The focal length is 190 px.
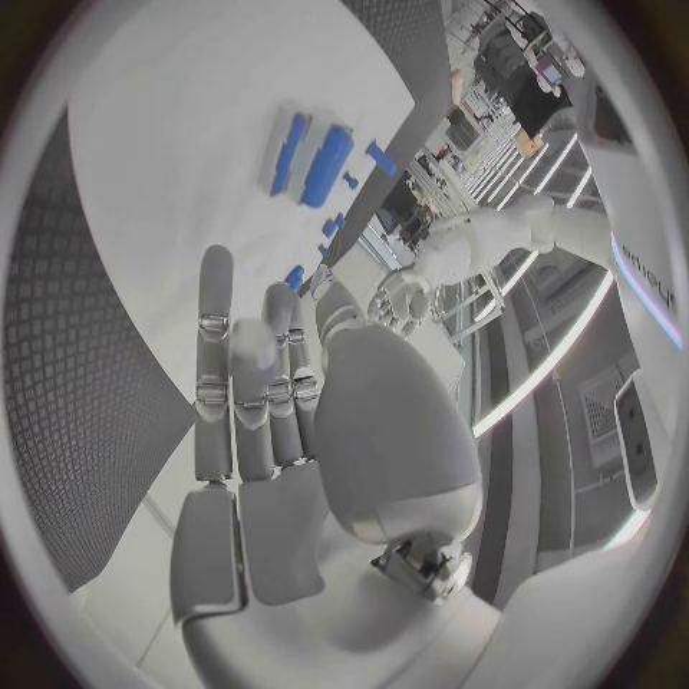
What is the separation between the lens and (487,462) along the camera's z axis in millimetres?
1549

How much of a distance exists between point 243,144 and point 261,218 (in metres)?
0.073

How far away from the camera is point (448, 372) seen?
1242 mm

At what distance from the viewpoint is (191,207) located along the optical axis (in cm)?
8.0

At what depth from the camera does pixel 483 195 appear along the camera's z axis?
92.98 inches

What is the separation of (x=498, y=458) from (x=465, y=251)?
211.6 cm

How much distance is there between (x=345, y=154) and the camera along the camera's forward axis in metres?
0.120

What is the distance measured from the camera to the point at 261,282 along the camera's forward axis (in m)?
0.254

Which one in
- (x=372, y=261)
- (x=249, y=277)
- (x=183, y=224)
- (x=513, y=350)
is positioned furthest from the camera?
(x=513, y=350)

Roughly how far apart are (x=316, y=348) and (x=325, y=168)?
95.3 centimetres

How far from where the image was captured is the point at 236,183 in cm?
9.7

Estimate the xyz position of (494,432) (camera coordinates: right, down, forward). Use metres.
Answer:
(1.716, 0.767, 1.639)

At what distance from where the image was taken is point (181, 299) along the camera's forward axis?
0.400ft

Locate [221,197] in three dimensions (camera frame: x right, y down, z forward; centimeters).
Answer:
(-7.2, -7.4, 9.5)

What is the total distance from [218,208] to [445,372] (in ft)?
4.667

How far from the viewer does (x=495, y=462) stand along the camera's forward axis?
147.1cm

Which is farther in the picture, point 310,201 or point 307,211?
point 307,211

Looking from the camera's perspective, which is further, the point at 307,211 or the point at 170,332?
the point at 307,211

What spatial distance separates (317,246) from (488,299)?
9.292ft

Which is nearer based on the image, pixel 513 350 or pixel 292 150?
pixel 292 150

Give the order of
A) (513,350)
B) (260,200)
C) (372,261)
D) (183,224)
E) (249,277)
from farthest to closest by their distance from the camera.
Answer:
(513,350), (372,261), (249,277), (260,200), (183,224)

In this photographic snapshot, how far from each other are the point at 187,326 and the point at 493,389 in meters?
2.613

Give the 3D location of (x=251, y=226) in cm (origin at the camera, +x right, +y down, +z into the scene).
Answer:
(-7.4, -8.2, 14.6)
